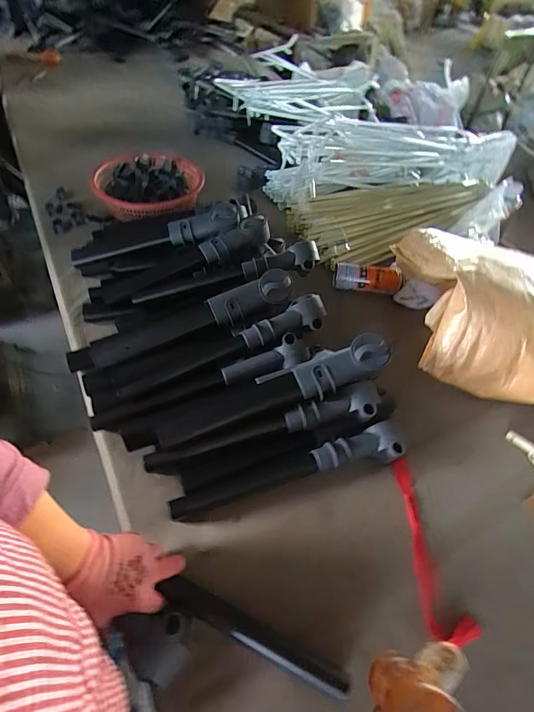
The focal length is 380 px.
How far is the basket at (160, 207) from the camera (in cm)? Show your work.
Opposite edges: (93, 193), (204, 174)
Actual size ~ 32.8 cm
Apparent size = sqrt((204 - 93)**2 + (193 - 174)**2) = 113 px
Distance from the camera = focal length * actual size / apparent size = 380 * 32.8 / 113 = 110.3 cm
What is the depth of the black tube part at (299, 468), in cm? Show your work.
Opposite edges: (169, 514), (399, 438)
Actual size ~ 38.2 cm
Apparent size = sqrt((399 - 169)**2 + (514 - 438)**2) = 242 px
Distance from the camera = focal length * actual size / apparent size = 380 * 38.2 / 242 = 60.0 cm
